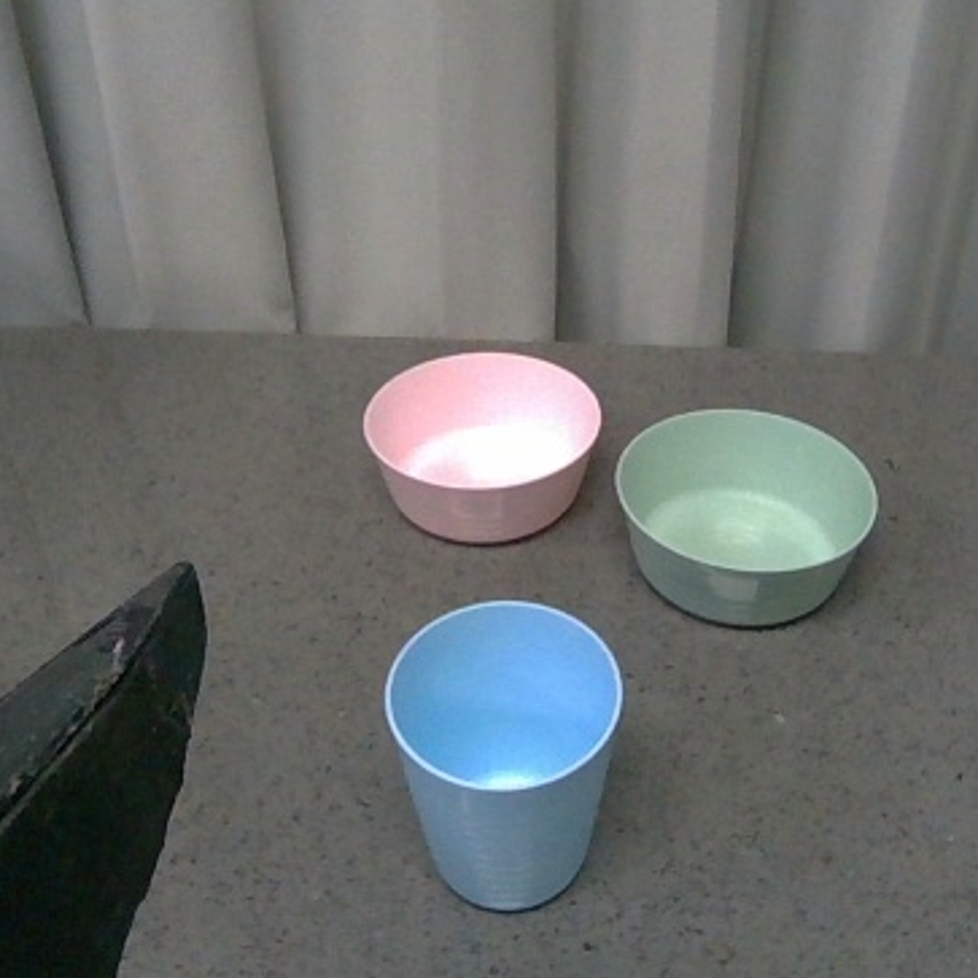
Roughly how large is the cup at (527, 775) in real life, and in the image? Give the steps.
True size ~ 9.8 cm
Edges: (474, 604), (563, 887)
Apparent size = sqrt((563 - 474)**2 + (887 - 604)**2) = 297 px
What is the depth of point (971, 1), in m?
0.614
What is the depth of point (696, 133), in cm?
62.8
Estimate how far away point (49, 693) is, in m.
0.079
